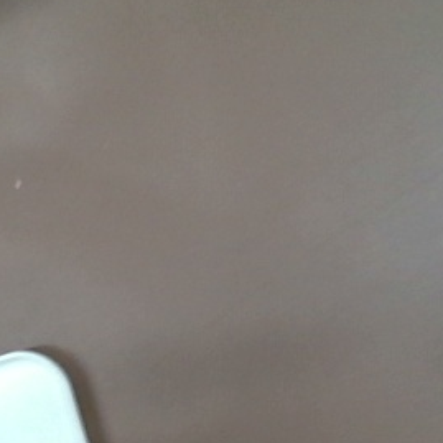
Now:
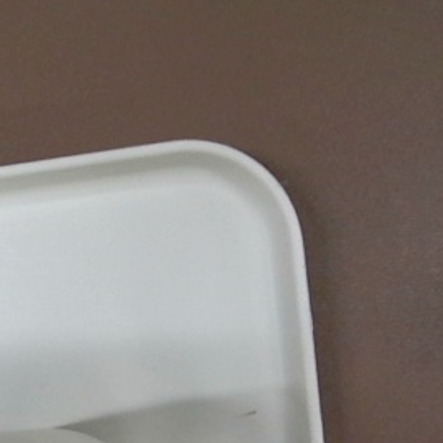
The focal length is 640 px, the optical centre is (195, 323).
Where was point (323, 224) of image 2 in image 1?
[84, 374]
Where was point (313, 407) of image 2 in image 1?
out of view
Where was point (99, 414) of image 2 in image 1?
out of view
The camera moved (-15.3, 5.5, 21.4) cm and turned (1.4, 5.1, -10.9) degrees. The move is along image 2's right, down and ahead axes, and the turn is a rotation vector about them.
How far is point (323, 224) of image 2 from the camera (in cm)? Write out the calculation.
Match in image 1: (84, 374)
Lens distortion: small
Without the rotation = (84, 374) rotated by (-1.4, -5.1, 10.9) degrees = (15, 363)
Disparity in x = 15 - 323 = -308 px
Pixels from centre = 15 - 195 = -180 px
Depth = (focal length · move right - pixels from centre · move ahead) / disparity = (640 · (-15.3) - (-180) · 21.4) / (-308) = (-9792 - (-3852)) / (-308) = -5940 / (-308) = 19.3 cm
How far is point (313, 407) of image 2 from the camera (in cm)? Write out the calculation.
Match in image 1: out of view, so can't triangulate
Depth by eye ≈ 18.1 cm
